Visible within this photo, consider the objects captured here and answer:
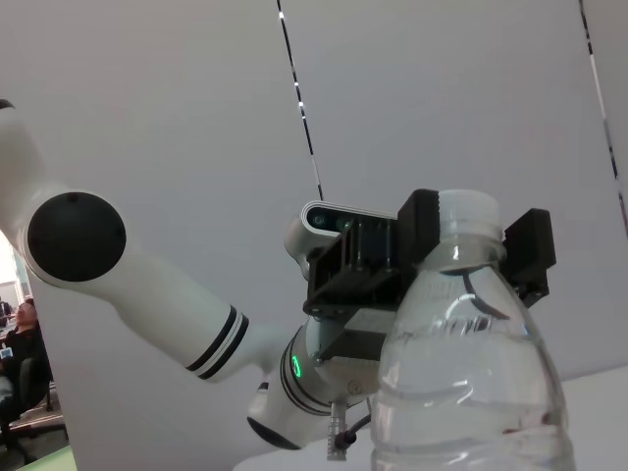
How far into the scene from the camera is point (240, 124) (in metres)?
0.81

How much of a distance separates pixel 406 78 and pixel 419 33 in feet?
0.21

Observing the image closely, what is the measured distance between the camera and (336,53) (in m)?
0.81

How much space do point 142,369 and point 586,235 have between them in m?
0.64

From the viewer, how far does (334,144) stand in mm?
815

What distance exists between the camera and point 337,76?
2.662 feet

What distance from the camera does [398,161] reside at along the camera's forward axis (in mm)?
823

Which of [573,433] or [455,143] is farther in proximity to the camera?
[455,143]

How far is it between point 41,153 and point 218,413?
0.42m

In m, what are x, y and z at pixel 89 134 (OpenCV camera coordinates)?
(-0.304, -0.135, 0.790)

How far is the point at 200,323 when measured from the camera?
47.3cm

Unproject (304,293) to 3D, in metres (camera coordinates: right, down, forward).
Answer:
(-0.022, 0.079, 0.822)

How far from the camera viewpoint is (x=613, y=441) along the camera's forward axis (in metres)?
0.64

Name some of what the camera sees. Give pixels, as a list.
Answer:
- cap (466, 210)

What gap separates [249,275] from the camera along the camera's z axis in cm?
81.5

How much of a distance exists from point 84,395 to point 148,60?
45.4 cm

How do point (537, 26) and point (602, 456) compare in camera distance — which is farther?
point (537, 26)
